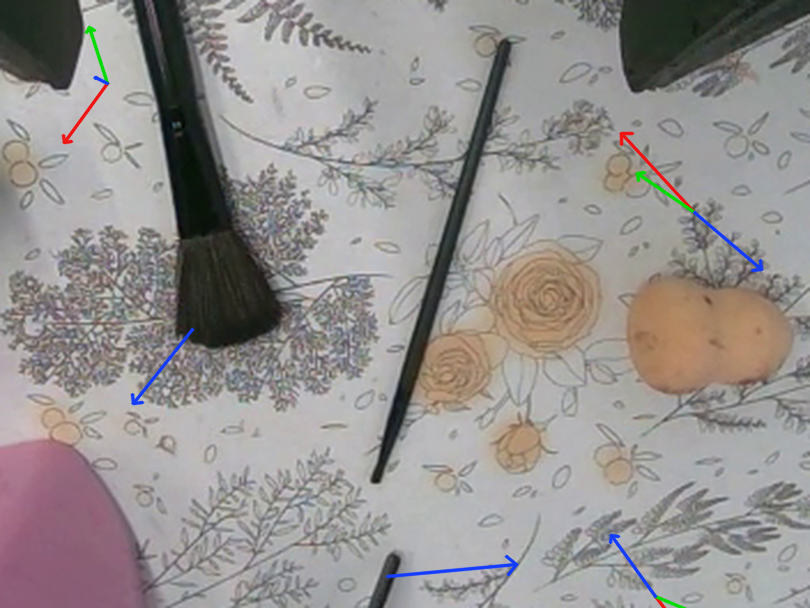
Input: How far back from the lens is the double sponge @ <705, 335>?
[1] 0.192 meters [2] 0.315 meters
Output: 2
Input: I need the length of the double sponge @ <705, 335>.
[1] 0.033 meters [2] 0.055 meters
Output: 2
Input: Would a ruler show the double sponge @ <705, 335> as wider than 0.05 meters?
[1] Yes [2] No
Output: 2
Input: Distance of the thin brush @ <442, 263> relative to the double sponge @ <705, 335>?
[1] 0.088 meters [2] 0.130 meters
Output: 1
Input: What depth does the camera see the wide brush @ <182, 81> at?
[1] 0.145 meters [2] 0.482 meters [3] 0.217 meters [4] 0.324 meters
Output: 4
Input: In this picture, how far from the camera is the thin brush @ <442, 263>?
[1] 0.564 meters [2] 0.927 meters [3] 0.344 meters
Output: 3
